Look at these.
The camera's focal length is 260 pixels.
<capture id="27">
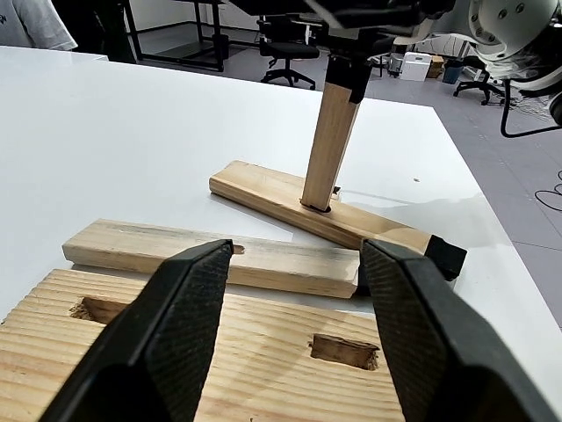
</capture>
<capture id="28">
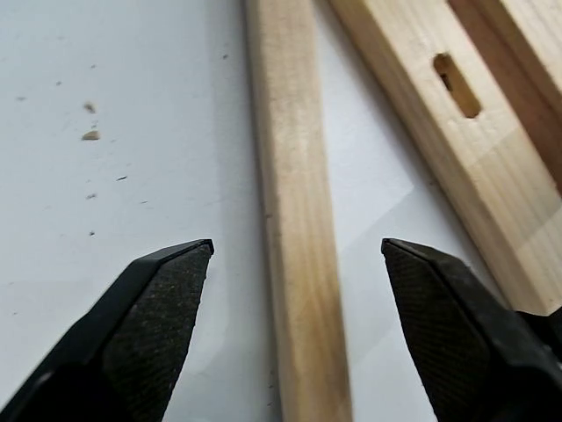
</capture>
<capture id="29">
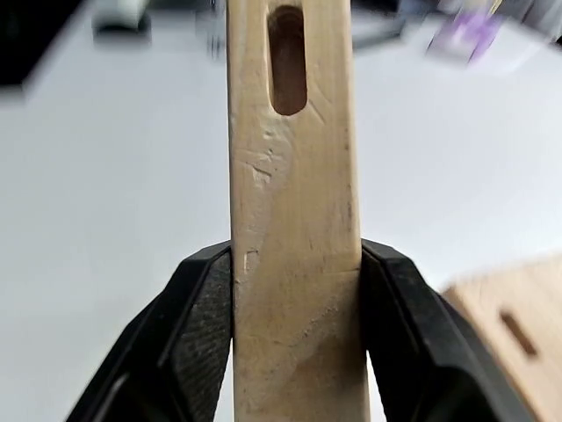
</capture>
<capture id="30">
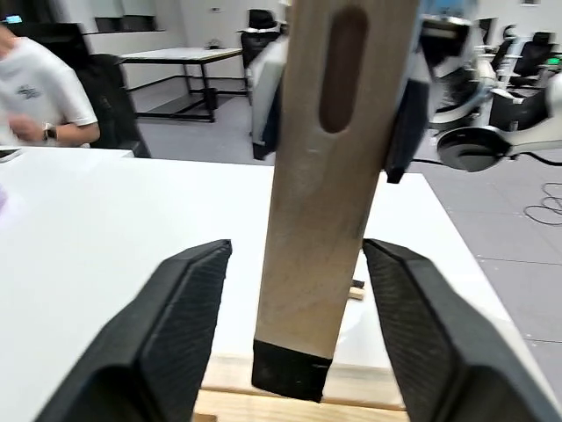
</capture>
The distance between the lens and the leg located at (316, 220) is 94 millimetres.
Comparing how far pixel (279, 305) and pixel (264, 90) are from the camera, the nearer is pixel (264, 90).
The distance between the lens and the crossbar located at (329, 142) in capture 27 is 207 millimetres.
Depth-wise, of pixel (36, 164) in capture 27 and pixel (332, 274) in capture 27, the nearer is pixel (332, 274) in capture 27.
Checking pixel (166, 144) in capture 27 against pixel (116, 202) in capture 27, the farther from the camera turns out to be pixel (166, 144) in capture 27.
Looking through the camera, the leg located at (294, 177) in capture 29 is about 80 millimetres away.
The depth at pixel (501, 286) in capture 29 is 204 millimetres.
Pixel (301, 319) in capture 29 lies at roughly 77 millimetres from the camera.
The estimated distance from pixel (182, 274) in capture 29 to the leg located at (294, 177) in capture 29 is 41 millimetres.
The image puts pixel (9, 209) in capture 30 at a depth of 517 millimetres.
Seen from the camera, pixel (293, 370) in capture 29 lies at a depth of 76 millimetres.
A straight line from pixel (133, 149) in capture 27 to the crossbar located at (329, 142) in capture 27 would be 268 millimetres long.
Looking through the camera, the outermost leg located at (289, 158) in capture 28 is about 107 millimetres away.
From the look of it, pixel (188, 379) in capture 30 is 65 millimetres from the camera.
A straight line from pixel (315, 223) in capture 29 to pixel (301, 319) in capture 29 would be 28 millimetres long.
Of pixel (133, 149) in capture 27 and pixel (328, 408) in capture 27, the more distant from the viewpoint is pixel (133, 149) in capture 27.
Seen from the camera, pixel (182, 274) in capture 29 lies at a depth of 69 millimetres.
